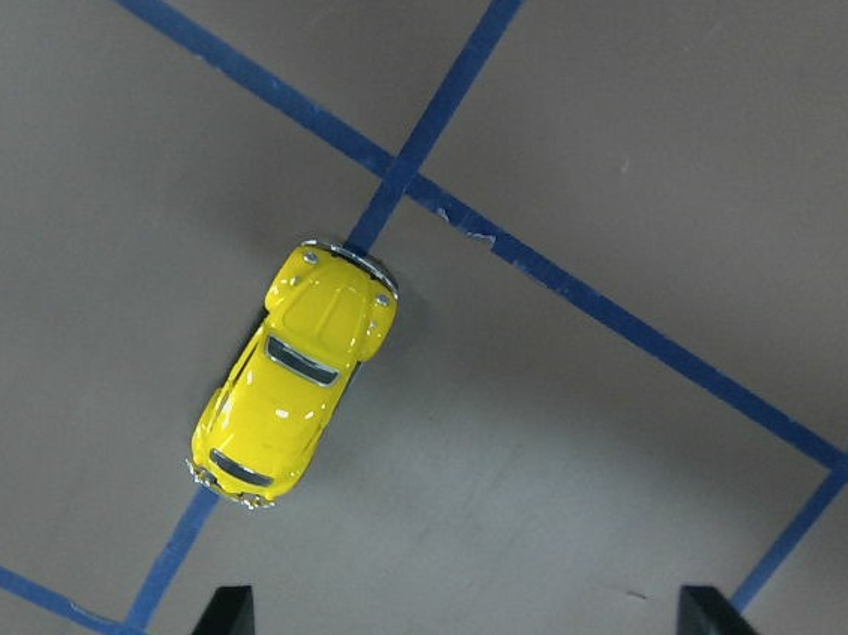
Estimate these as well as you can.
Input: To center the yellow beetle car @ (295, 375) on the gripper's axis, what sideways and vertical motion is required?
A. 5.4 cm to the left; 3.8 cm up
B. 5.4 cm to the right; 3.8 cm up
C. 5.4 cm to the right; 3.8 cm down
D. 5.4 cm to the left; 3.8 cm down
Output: A. 5.4 cm to the left; 3.8 cm up
